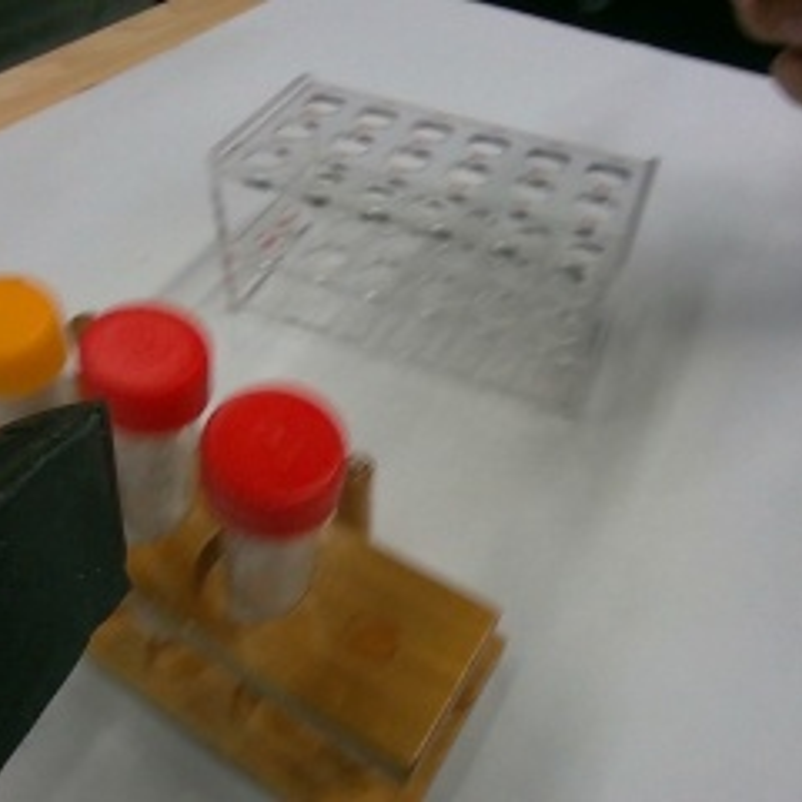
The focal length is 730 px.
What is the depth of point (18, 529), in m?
0.07
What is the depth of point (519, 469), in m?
0.27
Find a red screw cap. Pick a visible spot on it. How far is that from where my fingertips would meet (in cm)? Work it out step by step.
Where the fingertips would meet: at (469, 450), depth: about 11.4 cm
Red screw cap: at (272, 439), depth: about 10.6 cm
Forward = object depth - fingertip depth = 10.6 - 11.4 = -0.8 cm
Right of the fingertips: about -2.9 cm
Down from the fingertips: about -0.2 cm
Straight-line distance = sqrt(forward^2 + right^2 + down^2) = sqrt((-0.8)^2 + (-2.9)^2 + (-0.2)^2) = 3.0 cm
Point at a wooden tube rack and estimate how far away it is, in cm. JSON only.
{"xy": [325, 693], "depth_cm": 12.5}
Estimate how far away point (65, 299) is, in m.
0.32
